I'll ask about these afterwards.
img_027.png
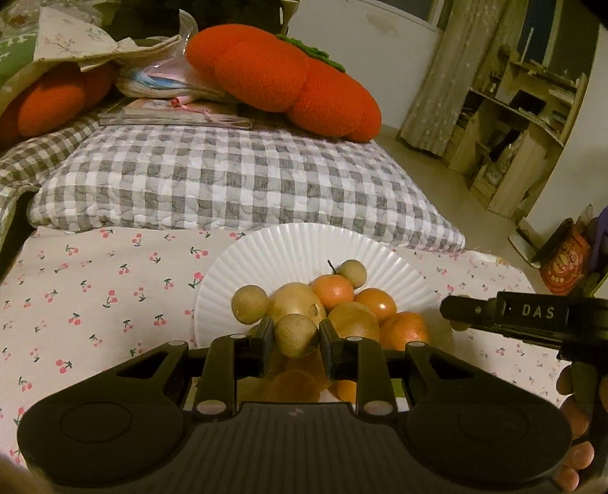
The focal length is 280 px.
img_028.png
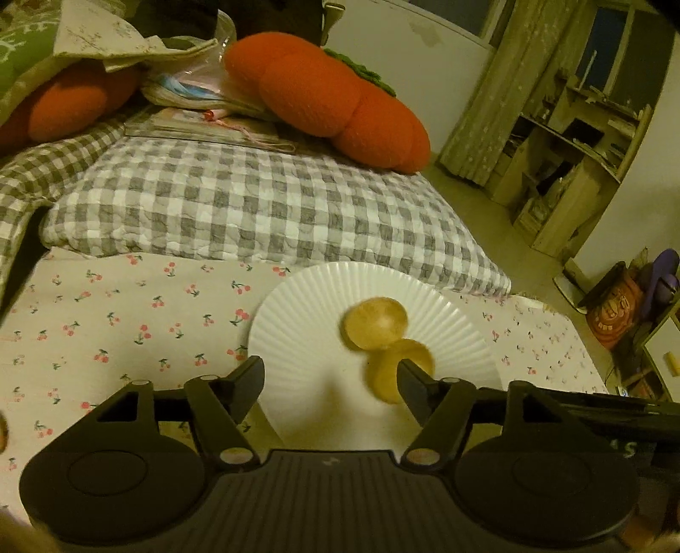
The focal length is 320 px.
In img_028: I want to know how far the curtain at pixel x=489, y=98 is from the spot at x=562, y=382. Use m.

2.013m

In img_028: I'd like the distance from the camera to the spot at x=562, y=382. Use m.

0.331m

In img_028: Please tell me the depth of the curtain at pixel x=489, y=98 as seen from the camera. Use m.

1.597m

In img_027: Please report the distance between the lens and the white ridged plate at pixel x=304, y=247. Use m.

0.265m

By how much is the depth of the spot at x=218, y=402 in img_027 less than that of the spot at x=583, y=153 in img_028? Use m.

1.134m

